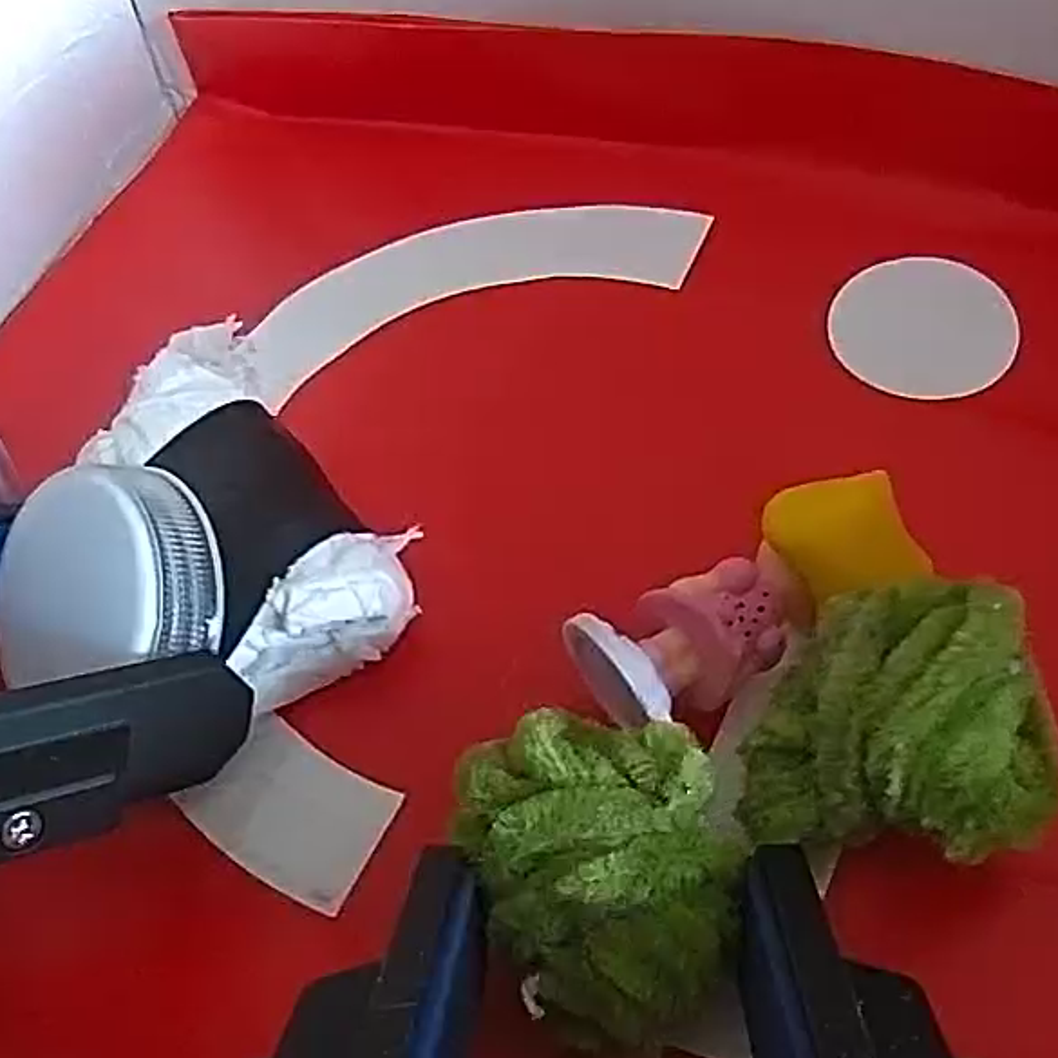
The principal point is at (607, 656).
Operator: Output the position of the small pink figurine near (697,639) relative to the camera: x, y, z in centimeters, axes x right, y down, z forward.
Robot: (1.1, 0.5, 13.5)
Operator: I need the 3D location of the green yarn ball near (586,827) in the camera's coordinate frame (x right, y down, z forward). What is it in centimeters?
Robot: (-0.2, 2.3, 11.0)
